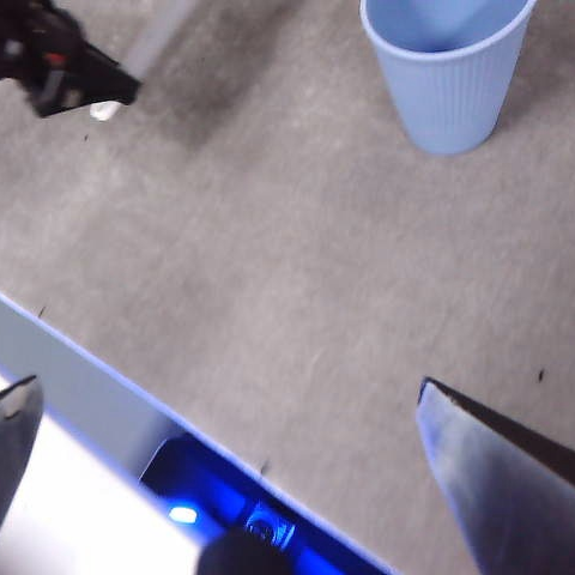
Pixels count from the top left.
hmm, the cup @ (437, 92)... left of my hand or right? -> right
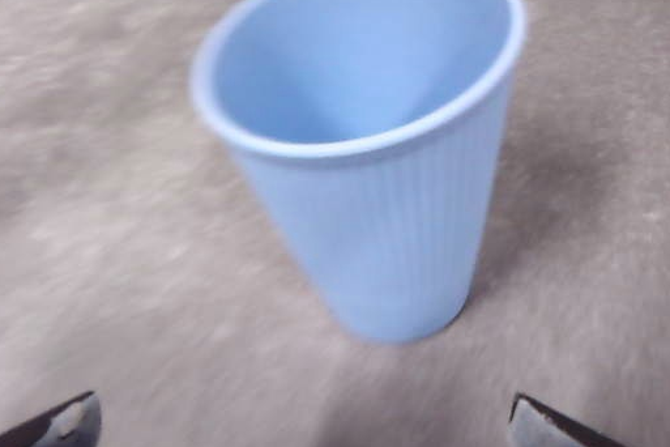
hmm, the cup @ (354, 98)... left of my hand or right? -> right
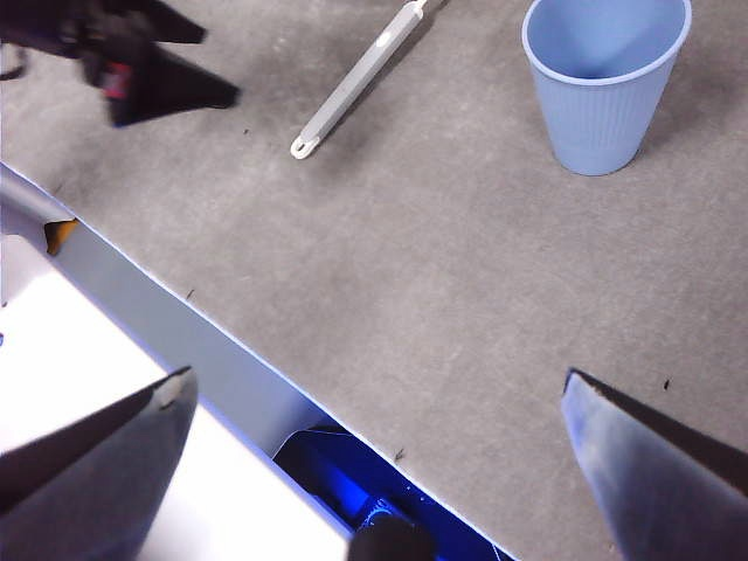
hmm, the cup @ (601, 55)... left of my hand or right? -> right
